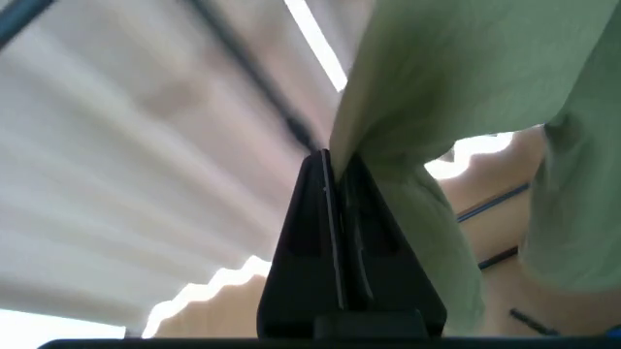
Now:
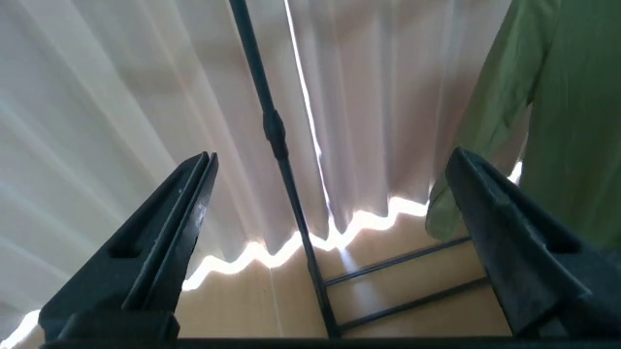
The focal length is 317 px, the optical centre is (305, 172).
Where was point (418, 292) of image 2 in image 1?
[507, 239]
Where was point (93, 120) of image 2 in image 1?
[133, 152]
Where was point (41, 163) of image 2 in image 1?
[107, 200]
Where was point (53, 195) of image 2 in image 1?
[128, 222]
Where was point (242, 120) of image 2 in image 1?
[270, 111]
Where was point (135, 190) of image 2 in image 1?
[193, 201]
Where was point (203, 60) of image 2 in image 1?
[210, 64]
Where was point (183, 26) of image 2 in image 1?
[178, 36]
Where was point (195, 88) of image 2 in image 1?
[213, 94]
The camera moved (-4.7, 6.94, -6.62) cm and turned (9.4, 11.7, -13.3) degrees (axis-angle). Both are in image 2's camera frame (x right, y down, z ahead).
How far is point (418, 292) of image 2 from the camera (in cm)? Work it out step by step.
In image 1: (507, 239)
Lens distortion: small
Without the rotation = (507, 239) rotated by (-9.4, -11.7, 13.3) degrees = (409, 323)
Disparity in y = 323 - 292 = 31 px
Pixels from centre = 323 - 172 = 151 px
Depth = (focal length * move down - pixels from centre * move ahead) / disparity = (317 * 6.94 - 151 * (-6.62)) / 31 = (2199.98 - (-999.62)) / 31 = 3199.6 / 31 = 103.2 cm
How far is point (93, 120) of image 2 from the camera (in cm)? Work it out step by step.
In image 1: (133, 152)
Lens distortion: small
Without the rotation = (133, 152) rotated by (-9.4, -11.7, 13.3) degrees = (45, 152)
Disparity in x = 45 - 93 = -48 px
Pixels from centre = 45 - 305 = -260 px
Depth = (focal length * move right - pixels from centre * move ahead) / disparity = (317 * (-4.7) - (-260) * (-6.62)) / (-48) = (-1489.9 - 1721.2) / (-48) = -3211.1 / (-48) = 66.9 cm
